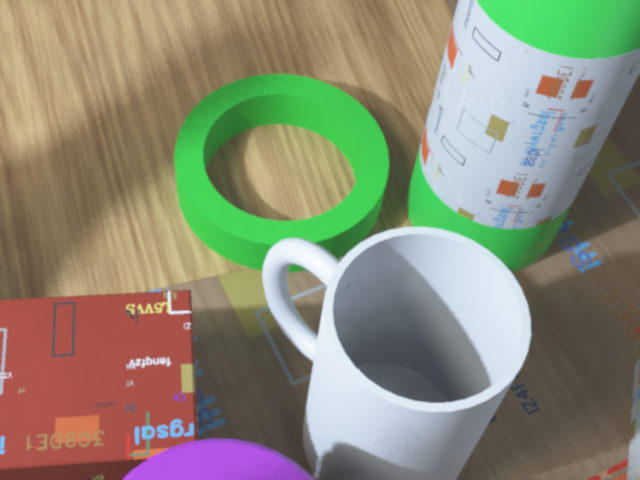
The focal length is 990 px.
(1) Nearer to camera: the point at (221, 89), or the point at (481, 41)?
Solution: The point at (481, 41).
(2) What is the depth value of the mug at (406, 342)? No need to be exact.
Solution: 424 millimeters.
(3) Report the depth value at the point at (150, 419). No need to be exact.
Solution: 349 millimeters.
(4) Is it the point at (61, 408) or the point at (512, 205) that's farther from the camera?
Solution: The point at (512, 205).
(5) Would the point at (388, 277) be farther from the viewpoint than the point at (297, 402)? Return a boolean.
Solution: False
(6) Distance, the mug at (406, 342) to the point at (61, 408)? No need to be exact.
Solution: 149 millimeters.
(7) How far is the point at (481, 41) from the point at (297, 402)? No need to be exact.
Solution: 174 millimeters.
